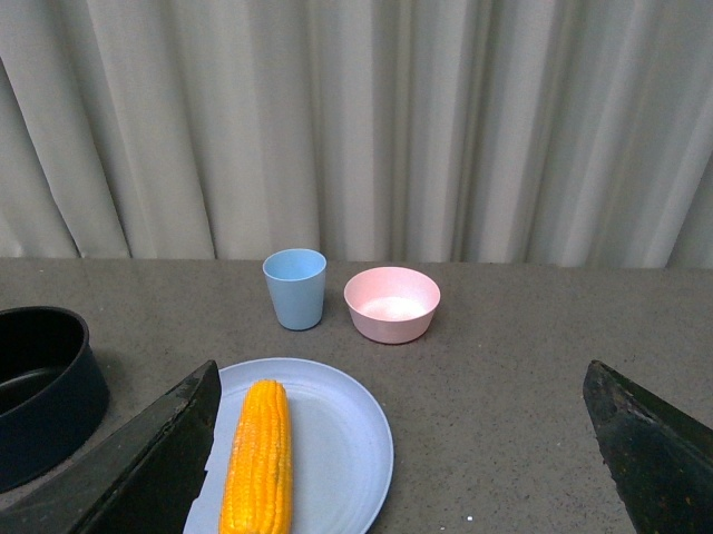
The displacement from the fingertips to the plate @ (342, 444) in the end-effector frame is 22 mm left, 270 mm down and 196 mm forward.
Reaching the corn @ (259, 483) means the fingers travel 81 mm left, 229 mm down and 128 mm forward.
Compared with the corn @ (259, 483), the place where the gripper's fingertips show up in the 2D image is higher.
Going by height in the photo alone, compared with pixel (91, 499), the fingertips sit higher.
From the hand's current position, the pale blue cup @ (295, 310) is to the left.
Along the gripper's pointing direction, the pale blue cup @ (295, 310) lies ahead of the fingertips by 369 mm.
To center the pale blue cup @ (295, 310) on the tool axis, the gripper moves 84 mm left and 242 mm down.
